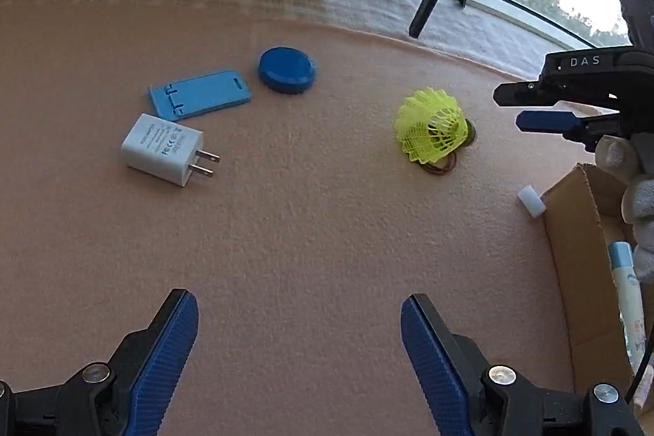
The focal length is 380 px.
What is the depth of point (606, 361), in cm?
20.1
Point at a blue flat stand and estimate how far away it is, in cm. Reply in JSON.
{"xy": [201, 94], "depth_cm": 28.5}
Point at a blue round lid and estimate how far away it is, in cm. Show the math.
Location: (287, 70)
Edge pixels: (257, 64), (314, 76)
Size in the image = sqrt((314 - 257)^2 + (76 - 64)^2) = 58 px
Actual size: about 4.9 cm
Distance = focal length * actual size / size in the image = 380 * 4.9 / 58 = 32.1 cm
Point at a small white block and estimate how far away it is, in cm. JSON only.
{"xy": [530, 200], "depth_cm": 31.1}
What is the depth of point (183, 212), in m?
0.237
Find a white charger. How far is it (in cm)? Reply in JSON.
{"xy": [164, 149], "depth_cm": 23.0}
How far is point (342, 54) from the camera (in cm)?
36.0
